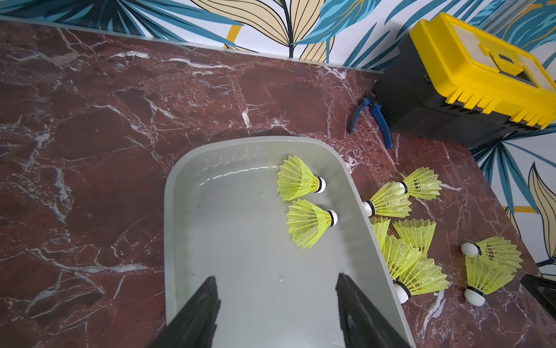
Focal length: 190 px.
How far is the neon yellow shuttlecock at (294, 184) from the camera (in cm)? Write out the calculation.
Actual size ≈ 6.0 cm
Edges: (282, 199), (309, 169)
Apparent size = √((309 - 282)² + (199 - 169)²) = 40 px
Distance from the camera = focal length · actual size / apparent size = 190 · 6.0 / 40 = 28.5 cm
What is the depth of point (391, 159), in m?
0.444
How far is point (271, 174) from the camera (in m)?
0.327
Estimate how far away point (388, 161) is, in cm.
43.9
